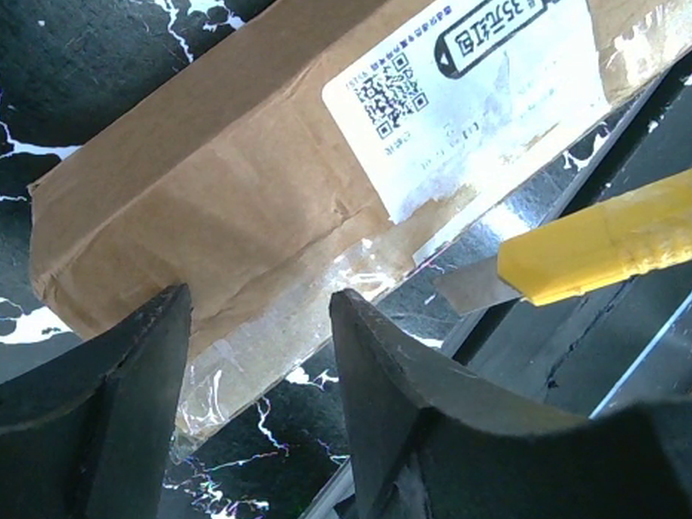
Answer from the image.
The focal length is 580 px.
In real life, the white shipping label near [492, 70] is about 76 mm long.
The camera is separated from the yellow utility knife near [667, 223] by 130 mm.
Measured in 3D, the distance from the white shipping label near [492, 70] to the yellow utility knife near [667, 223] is 55 mm.
